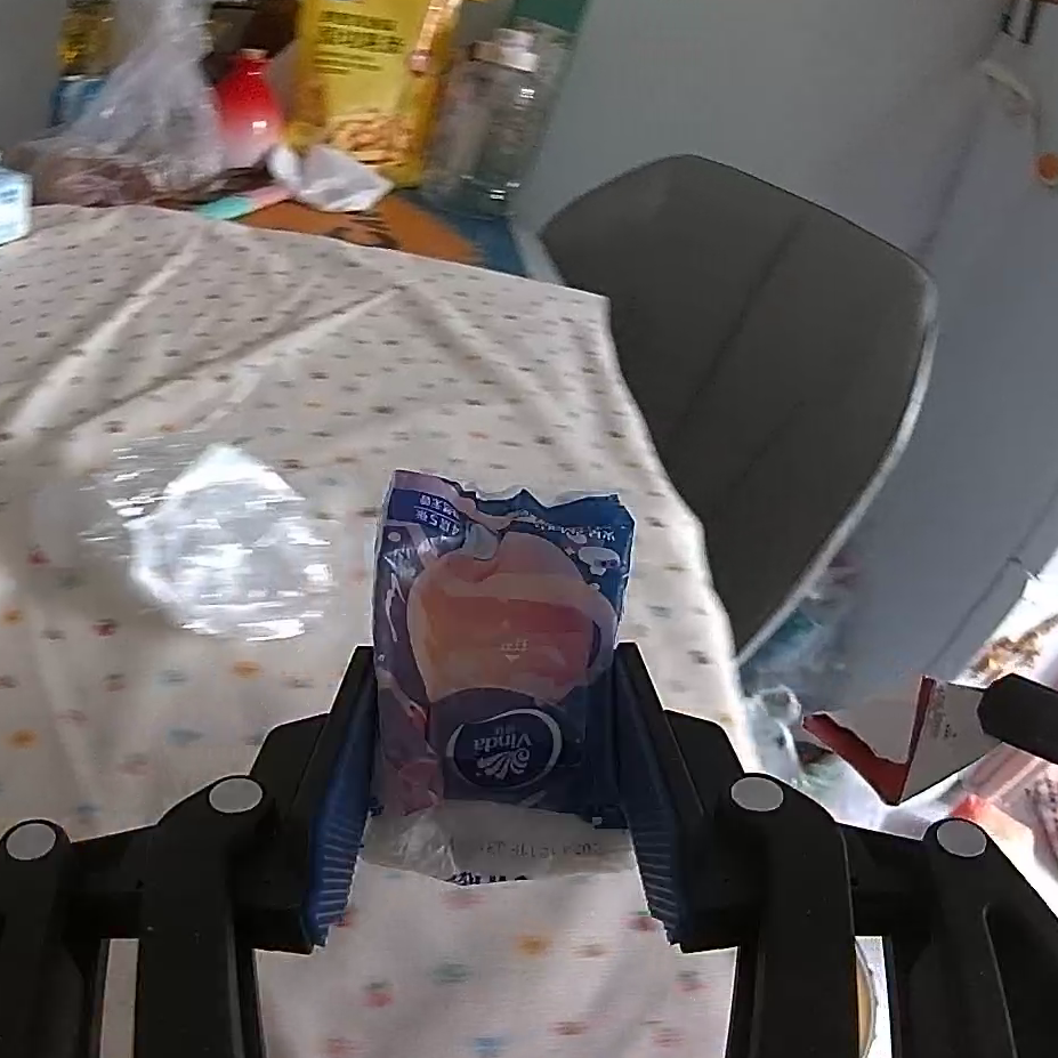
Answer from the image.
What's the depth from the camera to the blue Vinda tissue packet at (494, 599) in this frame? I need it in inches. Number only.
4.5
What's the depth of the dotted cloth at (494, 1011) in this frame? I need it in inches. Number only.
5.8
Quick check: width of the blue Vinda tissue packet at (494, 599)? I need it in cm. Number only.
3.7
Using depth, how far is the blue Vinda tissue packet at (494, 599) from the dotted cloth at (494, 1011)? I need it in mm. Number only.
125
